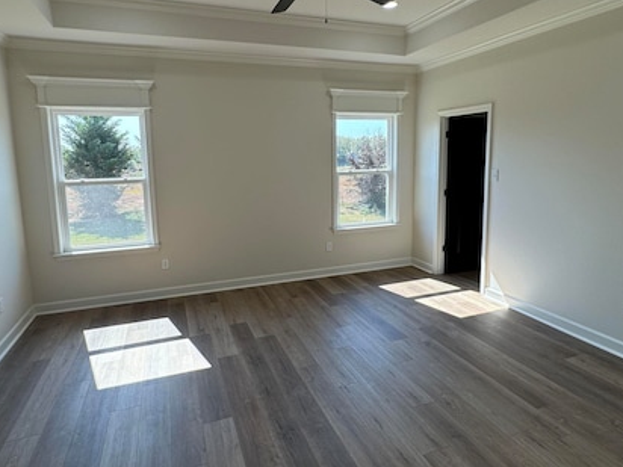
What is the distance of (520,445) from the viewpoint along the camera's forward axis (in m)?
2.24

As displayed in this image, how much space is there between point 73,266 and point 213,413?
8.27 feet

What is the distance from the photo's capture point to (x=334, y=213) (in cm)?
499

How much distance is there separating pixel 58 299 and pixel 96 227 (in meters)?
0.82

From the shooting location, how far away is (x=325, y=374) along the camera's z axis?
2.94 metres

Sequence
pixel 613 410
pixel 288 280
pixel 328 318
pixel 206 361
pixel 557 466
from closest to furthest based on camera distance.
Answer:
pixel 557 466
pixel 613 410
pixel 206 361
pixel 328 318
pixel 288 280

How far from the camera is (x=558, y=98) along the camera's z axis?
3326 mm

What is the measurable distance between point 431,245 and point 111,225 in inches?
152

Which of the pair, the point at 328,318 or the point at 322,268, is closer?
the point at 328,318

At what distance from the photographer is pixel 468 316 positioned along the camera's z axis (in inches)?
153

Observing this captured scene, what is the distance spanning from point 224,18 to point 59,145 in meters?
2.08

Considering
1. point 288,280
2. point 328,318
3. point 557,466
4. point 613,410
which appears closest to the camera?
point 557,466

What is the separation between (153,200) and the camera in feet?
13.6

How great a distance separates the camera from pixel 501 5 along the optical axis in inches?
121

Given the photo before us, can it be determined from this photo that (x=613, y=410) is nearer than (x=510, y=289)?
Yes

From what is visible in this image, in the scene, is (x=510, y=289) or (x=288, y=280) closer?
(x=510, y=289)

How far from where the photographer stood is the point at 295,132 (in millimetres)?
4565

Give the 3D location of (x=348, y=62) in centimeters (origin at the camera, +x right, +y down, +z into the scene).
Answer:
(45, -211, 458)

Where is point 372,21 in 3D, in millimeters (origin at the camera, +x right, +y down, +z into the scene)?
(647, -2269, 3951)

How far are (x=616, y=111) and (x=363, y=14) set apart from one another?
7.65ft

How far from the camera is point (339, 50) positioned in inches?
160

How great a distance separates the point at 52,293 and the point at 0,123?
1.74 meters

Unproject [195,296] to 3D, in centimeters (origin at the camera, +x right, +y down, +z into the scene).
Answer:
(-132, 69, 445)
